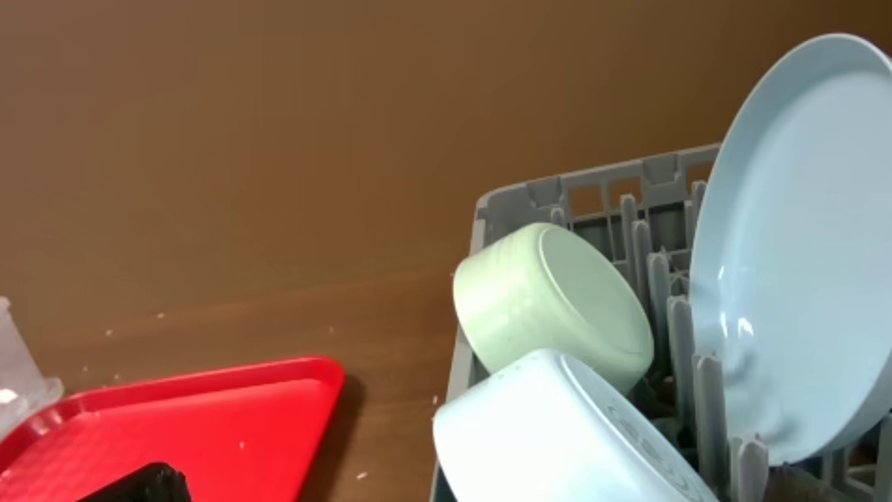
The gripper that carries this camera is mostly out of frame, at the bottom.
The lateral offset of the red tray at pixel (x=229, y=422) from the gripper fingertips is nineteen centimetres left.
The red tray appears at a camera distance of forty-seven centimetres.
